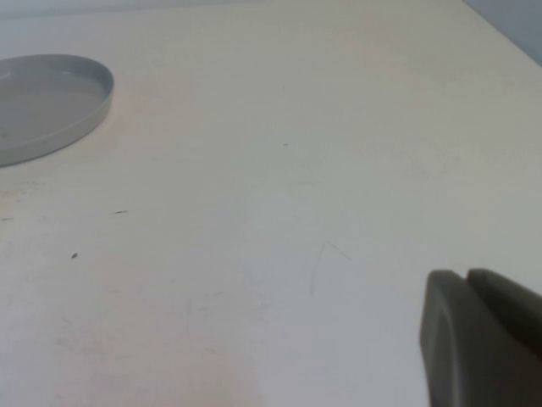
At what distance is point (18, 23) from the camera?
67.7 centimetres

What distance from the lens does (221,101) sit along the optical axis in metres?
0.501

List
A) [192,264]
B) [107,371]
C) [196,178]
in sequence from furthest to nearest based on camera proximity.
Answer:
[196,178], [192,264], [107,371]

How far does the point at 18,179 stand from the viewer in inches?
16.15

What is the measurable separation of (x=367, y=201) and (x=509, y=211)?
0.099 meters

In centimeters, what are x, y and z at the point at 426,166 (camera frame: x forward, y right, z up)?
(41.1, 12.5, 3.8)

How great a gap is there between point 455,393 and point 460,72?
526 millimetres

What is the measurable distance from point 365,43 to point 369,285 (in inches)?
14.70

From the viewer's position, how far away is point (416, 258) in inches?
13.17

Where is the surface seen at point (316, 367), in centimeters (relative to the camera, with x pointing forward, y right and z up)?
(27.4, 2.5, -8.1)

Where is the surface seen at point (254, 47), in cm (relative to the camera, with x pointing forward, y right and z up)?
(59.7, -1.7, 19.3)

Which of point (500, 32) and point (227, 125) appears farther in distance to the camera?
point (500, 32)

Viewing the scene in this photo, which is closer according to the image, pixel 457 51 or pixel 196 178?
pixel 196 178

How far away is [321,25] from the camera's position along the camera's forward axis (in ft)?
2.108

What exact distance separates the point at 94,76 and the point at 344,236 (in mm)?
330

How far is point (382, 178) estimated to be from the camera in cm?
40.1

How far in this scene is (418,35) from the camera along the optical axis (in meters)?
0.612

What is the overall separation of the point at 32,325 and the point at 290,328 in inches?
5.87

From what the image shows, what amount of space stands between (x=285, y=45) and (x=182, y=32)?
0.134m

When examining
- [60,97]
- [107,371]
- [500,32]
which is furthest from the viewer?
[500,32]

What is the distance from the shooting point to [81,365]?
0.279 meters

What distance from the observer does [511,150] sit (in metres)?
0.426

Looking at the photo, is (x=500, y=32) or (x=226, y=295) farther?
(x=500, y=32)
